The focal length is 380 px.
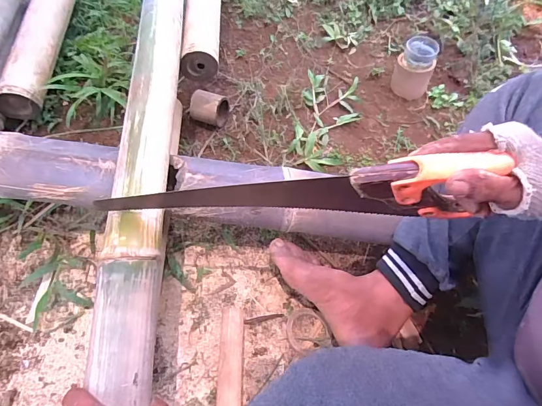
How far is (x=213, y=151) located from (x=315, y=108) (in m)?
0.24

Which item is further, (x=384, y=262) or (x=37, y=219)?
(x=37, y=219)

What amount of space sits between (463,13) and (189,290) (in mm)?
961

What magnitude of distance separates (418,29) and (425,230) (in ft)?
2.31

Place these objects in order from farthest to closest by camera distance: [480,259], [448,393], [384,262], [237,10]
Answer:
[237,10]
[384,262]
[480,259]
[448,393]

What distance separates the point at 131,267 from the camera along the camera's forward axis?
1.448ft

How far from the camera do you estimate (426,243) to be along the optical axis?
1.648ft

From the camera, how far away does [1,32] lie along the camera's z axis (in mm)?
732

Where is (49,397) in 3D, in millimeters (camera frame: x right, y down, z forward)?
(-310, 273, 532)

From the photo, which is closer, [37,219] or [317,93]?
[37,219]

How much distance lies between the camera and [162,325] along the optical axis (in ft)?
1.92

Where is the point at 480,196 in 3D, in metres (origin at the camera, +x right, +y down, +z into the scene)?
(0.183, -0.006, 0.333)

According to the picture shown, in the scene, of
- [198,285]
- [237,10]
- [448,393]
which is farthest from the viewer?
[237,10]

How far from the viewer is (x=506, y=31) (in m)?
0.90

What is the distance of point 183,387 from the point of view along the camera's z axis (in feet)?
1.77

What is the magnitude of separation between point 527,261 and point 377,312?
18.9 cm

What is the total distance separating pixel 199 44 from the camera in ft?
2.16

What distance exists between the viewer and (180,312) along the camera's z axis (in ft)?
1.94

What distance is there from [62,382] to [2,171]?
1.022 feet

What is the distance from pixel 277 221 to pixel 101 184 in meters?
0.26

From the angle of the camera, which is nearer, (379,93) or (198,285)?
(198,285)

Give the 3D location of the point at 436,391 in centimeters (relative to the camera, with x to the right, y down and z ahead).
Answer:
(8.8, 10.0, 20.1)

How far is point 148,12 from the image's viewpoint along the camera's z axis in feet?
2.09
